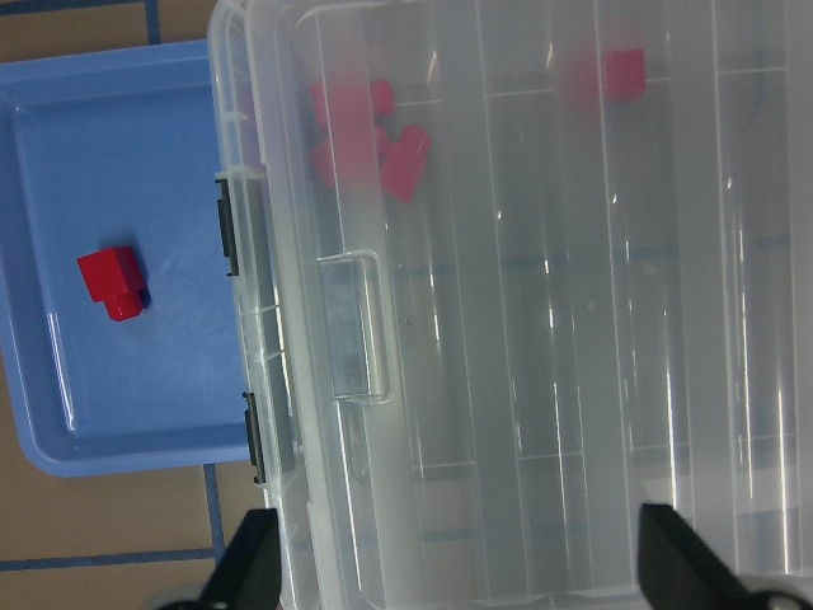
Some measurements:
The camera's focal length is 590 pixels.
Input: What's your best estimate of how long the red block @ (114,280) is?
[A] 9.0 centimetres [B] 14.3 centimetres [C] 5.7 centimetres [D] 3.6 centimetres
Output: [C] 5.7 centimetres
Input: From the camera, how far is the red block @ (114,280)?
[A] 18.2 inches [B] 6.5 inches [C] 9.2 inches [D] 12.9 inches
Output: [A] 18.2 inches
